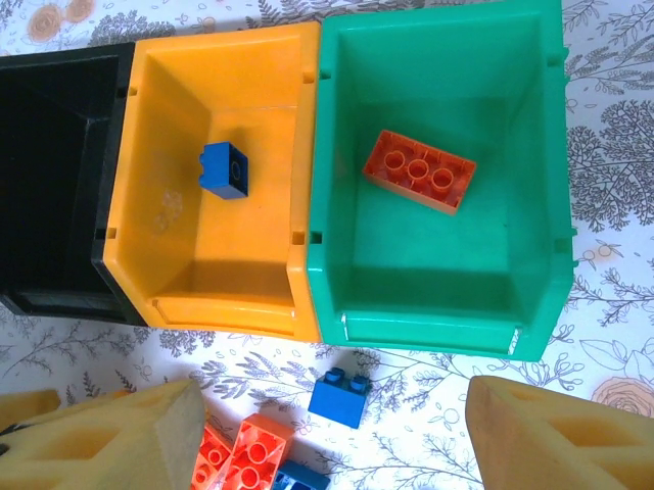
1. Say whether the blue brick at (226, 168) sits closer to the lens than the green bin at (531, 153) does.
no
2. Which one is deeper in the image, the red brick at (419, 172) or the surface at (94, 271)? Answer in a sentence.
Of the two, the surface at (94, 271) and the red brick at (419, 172), the farther is the surface at (94, 271).
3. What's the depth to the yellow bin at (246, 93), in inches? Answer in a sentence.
The camera is separated from the yellow bin at (246, 93) by 11.1 inches.
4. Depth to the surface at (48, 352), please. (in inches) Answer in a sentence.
Relative to the camera, the surface at (48, 352) sits at a depth of 12.7 inches.
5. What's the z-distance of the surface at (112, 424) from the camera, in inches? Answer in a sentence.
In camera coordinates, the surface at (112, 424) has a depth of 2.8 inches.
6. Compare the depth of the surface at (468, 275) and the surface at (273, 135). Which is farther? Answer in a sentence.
Given the surface at (468, 275) and the surface at (273, 135), the farther one from the lens is the surface at (273, 135).
